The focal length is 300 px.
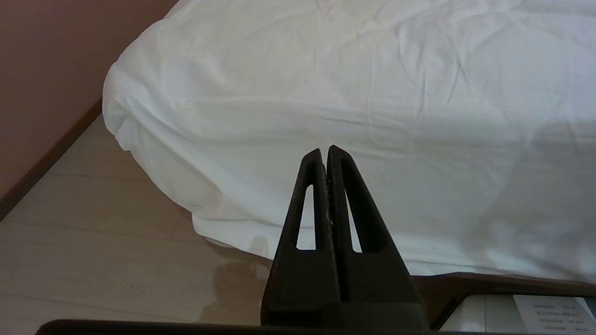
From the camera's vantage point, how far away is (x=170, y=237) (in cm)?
86.8

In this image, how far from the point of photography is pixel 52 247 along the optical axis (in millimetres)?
883

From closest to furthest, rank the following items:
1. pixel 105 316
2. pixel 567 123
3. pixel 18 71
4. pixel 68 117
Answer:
1. pixel 567 123
2. pixel 105 316
3. pixel 18 71
4. pixel 68 117

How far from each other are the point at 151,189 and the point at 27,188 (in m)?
0.440

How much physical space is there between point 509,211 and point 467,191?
0.064m

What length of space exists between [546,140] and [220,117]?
34.9cm

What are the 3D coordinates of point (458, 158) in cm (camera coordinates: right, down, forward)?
(17.6, -1.5, 33.3)

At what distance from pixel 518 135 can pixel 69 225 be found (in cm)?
112.9

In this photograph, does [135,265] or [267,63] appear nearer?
[267,63]

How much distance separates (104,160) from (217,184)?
0.893 m

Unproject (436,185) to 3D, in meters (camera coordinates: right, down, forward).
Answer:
(0.167, 0.016, 0.365)

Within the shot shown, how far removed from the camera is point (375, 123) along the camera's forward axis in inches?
12.83

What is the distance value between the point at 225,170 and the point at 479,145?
300mm

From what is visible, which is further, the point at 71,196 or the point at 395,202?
the point at 71,196

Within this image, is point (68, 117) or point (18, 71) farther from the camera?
point (68, 117)

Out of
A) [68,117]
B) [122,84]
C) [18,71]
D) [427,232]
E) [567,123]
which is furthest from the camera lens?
[68,117]

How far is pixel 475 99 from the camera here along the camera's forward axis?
1.012 ft

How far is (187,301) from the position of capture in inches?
29.57

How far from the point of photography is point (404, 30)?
0.368 meters

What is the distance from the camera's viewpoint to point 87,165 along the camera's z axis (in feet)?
3.543

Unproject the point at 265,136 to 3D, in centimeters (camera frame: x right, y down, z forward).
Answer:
(-3.9, -4.3, 36.5)

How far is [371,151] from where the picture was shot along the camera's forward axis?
346mm

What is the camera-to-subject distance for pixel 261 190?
1.396 ft
